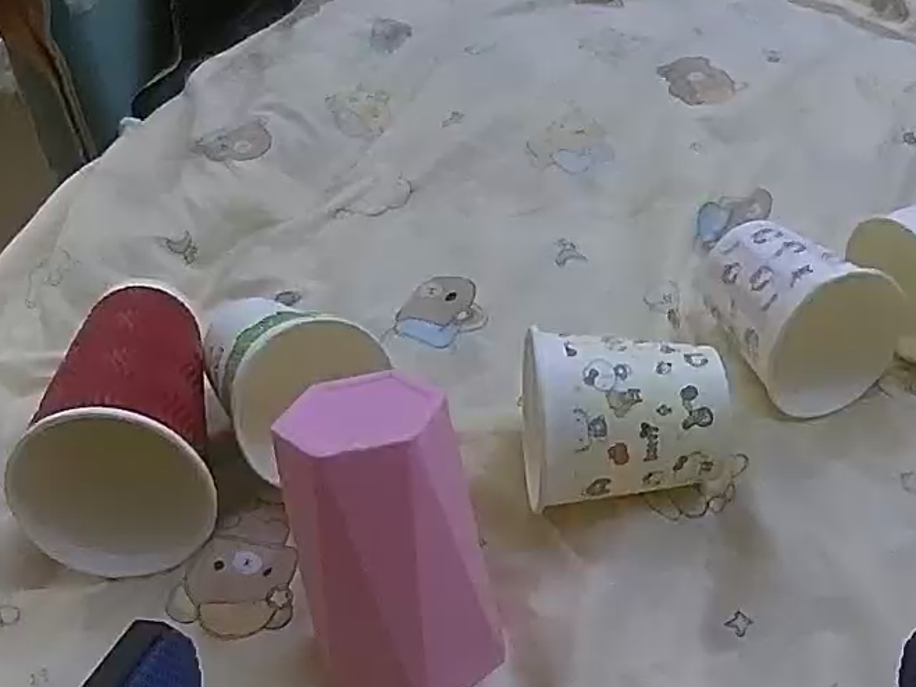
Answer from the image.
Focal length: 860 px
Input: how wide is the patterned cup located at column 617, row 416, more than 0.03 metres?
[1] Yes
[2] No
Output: [1] Yes
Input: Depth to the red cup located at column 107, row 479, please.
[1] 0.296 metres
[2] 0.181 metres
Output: [1] 0.296 metres
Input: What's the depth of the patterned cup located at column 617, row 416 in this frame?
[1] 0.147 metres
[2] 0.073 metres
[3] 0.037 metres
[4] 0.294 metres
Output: [4] 0.294 metres
